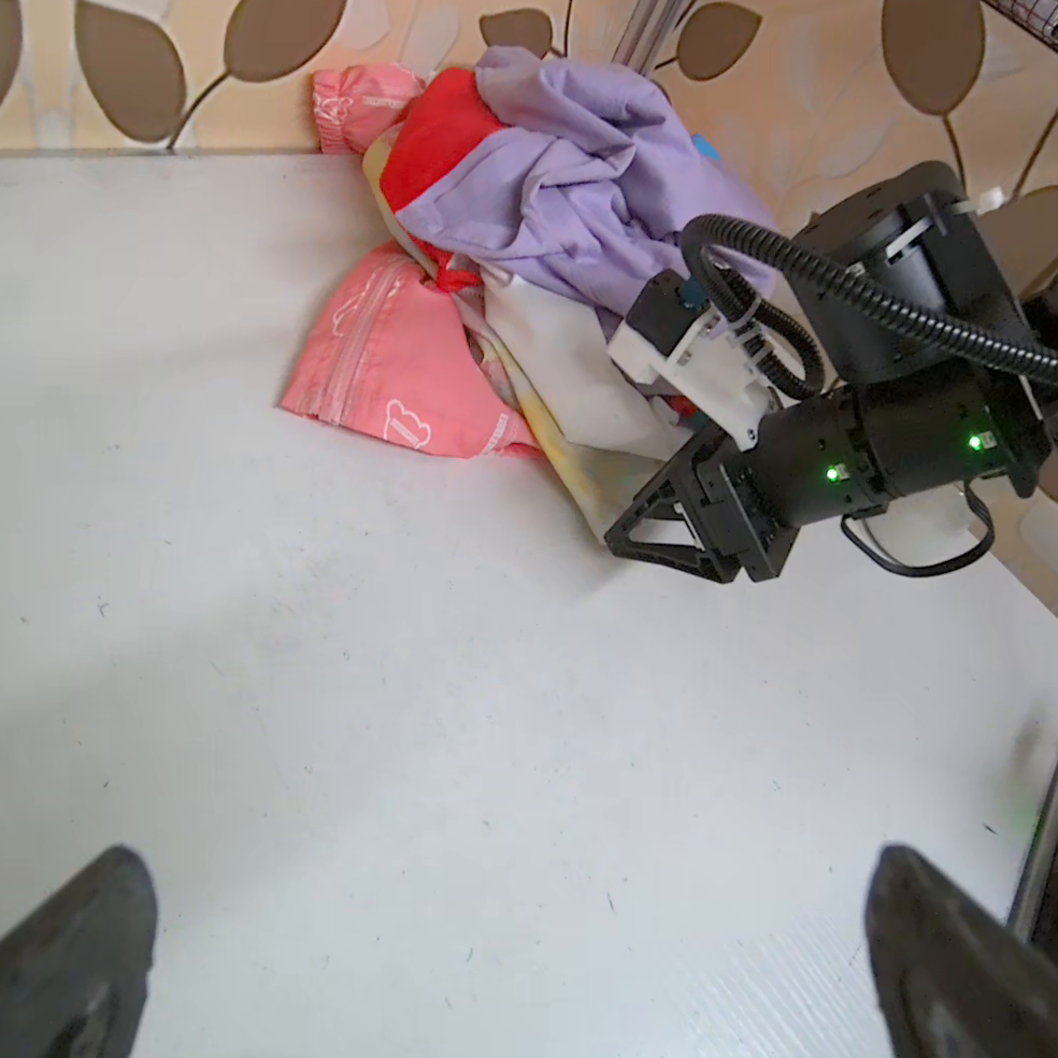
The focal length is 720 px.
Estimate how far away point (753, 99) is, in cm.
78.6
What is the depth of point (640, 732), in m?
0.387
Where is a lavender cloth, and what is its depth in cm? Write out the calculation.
Location: (576, 194)
Edge pixels: (555, 292), (640, 76)
Span in the image = √((640 - 555)² + (292 - 76)²) = 232 px
Real span ≈ 15.4 cm
Depth = focal length · real span / span in the image = 720 · 15.4 / 232 = 47.8 cm
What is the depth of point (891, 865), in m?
0.092
